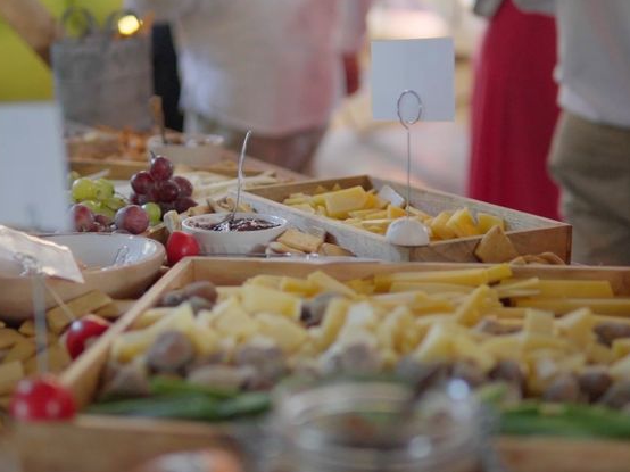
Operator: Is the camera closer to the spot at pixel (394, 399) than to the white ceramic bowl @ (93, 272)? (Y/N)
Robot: Y
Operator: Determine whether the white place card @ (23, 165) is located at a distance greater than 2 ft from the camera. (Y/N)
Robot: Y
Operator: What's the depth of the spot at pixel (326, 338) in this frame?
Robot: From the viewpoint of this photo, the spot at pixel (326, 338) is 4 ft away.
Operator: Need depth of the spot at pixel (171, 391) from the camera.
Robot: The distance between the lens and the spot at pixel (171, 391) is 4 ft.
